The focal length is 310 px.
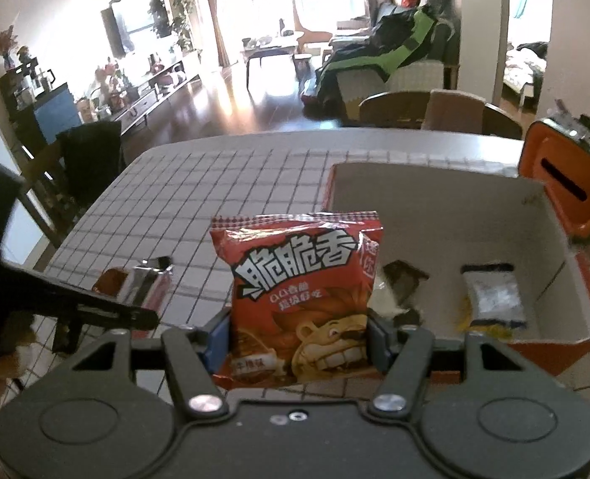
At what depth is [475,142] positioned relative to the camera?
56.4 centimetres

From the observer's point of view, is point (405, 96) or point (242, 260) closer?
point (242, 260)

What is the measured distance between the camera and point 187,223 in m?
0.486

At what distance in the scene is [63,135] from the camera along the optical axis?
94.3cm

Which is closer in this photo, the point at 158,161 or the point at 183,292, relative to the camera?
the point at 183,292

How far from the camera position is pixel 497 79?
5.392 ft

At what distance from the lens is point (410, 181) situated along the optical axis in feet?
1.146

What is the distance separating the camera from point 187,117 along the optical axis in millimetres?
3004

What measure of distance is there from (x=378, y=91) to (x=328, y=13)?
3107 millimetres

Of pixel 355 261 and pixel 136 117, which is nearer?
pixel 355 261

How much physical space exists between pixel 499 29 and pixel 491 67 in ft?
0.987

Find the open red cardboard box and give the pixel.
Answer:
[574,332]

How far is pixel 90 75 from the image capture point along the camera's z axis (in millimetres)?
2299

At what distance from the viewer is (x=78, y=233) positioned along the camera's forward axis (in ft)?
1.700

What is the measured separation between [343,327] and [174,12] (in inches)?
190.23

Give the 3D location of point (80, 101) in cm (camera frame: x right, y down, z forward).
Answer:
(-187.6, -120.2, 204.8)

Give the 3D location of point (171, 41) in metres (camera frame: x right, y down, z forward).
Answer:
(-1.739, -2.758, 3.459)

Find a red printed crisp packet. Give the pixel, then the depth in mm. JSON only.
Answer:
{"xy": [302, 291], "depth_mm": 130}
